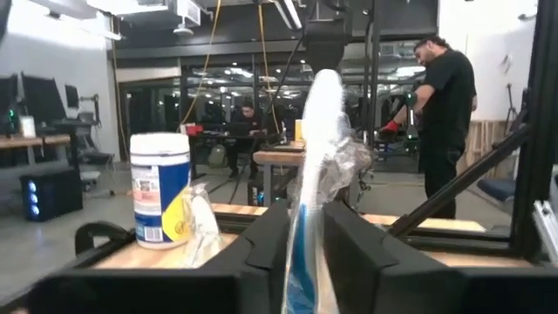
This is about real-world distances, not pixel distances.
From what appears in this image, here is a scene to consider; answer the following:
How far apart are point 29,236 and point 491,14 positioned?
20.007ft

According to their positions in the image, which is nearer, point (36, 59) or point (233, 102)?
point (36, 59)

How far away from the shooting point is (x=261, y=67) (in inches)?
187.51

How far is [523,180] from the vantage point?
0.485 metres

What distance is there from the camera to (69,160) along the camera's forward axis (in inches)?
133.73

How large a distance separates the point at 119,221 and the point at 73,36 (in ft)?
9.566

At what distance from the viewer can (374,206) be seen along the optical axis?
3.256 meters

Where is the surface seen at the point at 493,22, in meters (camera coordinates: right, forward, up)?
(2.986, 3.934, 1.935)

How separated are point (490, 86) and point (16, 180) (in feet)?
20.079

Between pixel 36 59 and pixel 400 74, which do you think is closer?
pixel 36 59

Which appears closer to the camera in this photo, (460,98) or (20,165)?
(460,98)

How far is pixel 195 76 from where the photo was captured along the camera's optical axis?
4.841 meters

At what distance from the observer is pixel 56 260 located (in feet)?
7.068

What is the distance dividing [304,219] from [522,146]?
0.551m

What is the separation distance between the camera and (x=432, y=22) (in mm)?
4388

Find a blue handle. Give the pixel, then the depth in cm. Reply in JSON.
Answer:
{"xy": [316, 174], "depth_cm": 10.5}

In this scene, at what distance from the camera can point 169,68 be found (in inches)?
190.91

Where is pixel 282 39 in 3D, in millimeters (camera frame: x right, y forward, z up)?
(20, 4634, 1973)
